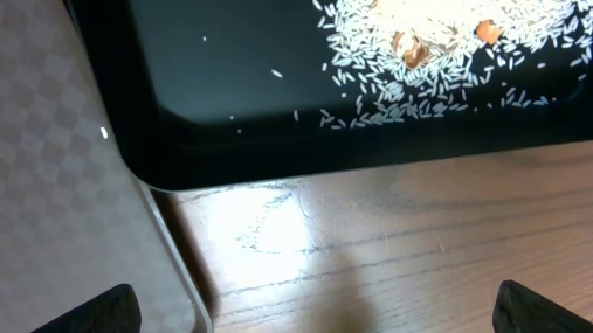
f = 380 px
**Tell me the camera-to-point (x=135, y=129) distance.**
20.1 centimetres.

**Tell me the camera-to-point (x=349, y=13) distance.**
20.2 centimetres.

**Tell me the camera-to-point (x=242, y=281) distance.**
26.8 centimetres.

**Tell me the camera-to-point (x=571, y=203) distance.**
24.9 centimetres.

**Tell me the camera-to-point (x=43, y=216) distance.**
24.5 centimetres.

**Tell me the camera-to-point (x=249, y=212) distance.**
24.9 centimetres.

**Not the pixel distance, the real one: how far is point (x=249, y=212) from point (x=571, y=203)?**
21.7 centimetres.

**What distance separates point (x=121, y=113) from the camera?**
19.1 centimetres.

